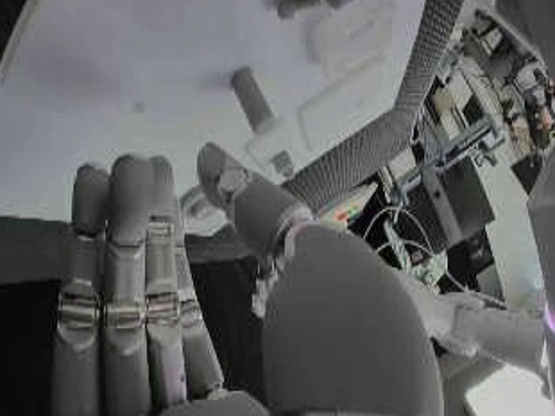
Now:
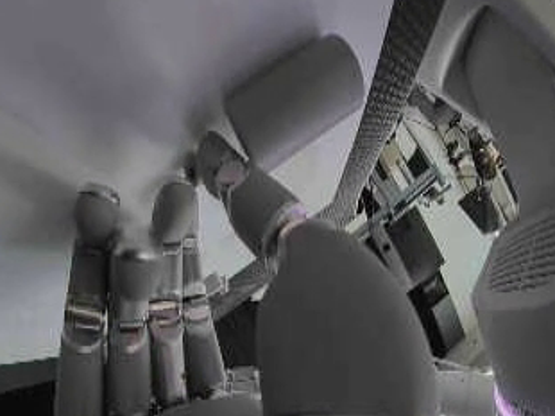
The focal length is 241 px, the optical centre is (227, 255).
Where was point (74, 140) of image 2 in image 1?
out of view
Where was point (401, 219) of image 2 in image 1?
[453, 168]
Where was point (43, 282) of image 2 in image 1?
[193, 101]
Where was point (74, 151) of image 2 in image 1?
out of view
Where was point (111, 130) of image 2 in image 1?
out of view
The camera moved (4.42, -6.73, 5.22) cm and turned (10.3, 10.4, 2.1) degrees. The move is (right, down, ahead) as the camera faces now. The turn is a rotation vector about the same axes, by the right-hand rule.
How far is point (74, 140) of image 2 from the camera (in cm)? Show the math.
In image 1: out of view, so can't triangulate
Estimated depth ~ 6.7 cm
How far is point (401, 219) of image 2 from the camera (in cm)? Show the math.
In image 1: (453, 168)
Lens distortion: too large to triangulate
Estimated depth ~ 109.3 cm
